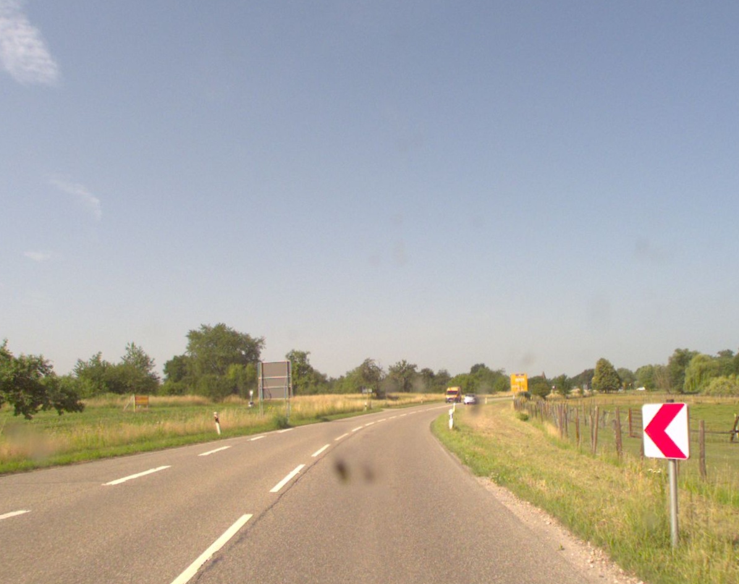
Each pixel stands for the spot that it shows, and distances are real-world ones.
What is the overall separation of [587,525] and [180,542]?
14.3ft

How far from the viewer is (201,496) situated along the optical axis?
9.00 metres

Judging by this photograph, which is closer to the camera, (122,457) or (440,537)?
(440,537)

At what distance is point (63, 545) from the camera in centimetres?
589

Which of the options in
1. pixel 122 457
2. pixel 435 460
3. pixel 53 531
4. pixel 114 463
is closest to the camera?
pixel 53 531

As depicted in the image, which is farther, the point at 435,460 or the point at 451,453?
the point at 451,453

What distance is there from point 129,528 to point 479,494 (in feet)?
16.8

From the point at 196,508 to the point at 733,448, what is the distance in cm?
2332

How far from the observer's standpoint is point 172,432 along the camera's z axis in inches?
962

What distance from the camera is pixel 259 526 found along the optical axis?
6728 millimetres

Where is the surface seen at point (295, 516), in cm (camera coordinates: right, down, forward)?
(-97, 288, 747)

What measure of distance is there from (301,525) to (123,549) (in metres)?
2.01

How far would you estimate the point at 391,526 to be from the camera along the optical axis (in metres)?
6.68

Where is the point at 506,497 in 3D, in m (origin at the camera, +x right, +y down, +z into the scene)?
(2.05, 3.03, 8.66)

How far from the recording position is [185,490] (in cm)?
966

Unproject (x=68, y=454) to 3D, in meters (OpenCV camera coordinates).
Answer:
(-8.41, 4.44, 16.04)

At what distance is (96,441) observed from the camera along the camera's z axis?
20183 millimetres

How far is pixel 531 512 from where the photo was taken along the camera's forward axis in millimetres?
7470

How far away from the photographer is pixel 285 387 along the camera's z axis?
125 ft

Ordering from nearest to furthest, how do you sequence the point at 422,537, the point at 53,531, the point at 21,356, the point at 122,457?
the point at 422,537, the point at 53,531, the point at 122,457, the point at 21,356

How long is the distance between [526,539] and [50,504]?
6885mm

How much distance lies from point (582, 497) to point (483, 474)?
3.24 m
